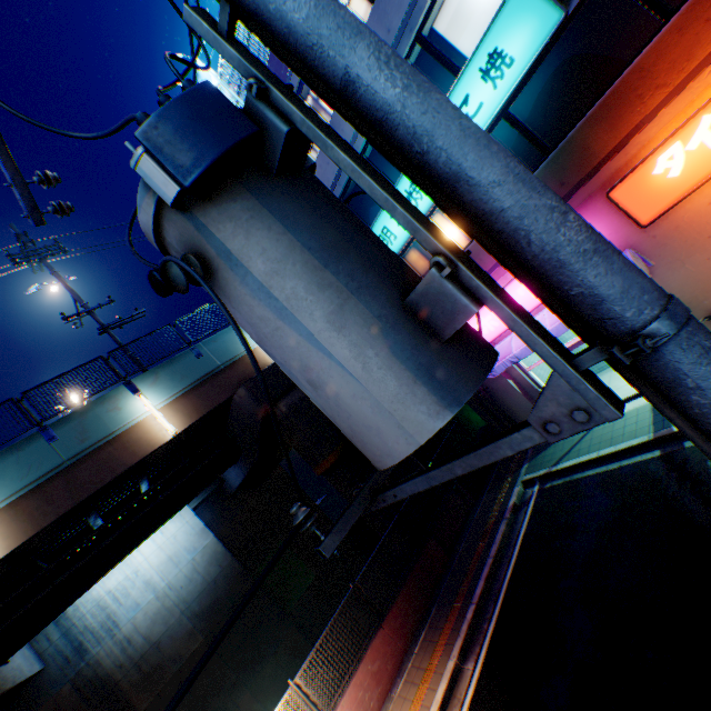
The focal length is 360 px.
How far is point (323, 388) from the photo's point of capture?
1.49 meters

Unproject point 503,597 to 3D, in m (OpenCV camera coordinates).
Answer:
(3.70, 6.03, 8.88)

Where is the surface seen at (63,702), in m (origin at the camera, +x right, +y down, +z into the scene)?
(-11.28, 13.43, 13.75)

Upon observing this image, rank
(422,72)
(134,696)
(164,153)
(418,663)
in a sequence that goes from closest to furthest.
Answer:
(164,153)
(418,663)
(422,72)
(134,696)

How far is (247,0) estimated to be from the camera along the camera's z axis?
117 centimetres

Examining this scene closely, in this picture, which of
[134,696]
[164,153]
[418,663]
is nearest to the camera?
[164,153]

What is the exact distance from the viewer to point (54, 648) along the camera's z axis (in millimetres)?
14359

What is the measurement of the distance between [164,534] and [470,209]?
21.6 meters

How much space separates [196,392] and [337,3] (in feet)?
44.9

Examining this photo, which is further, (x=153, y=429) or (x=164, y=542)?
(x=164, y=542)

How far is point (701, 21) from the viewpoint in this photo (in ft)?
21.1

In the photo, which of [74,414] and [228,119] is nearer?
[228,119]

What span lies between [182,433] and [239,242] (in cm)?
1353

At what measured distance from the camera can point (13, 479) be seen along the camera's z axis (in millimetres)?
9789

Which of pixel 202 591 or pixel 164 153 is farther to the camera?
pixel 202 591

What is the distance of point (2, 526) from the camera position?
30.4ft

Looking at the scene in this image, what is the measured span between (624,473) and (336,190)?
12107 mm

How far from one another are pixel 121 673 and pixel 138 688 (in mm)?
915

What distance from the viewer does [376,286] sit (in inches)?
56.0

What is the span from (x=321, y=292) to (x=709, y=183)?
10365 mm

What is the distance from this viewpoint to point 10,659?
11.8 meters

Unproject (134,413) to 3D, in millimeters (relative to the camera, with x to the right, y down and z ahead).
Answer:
(-7395, 1956, 11922)

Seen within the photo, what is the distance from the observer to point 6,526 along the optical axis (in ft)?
30.5
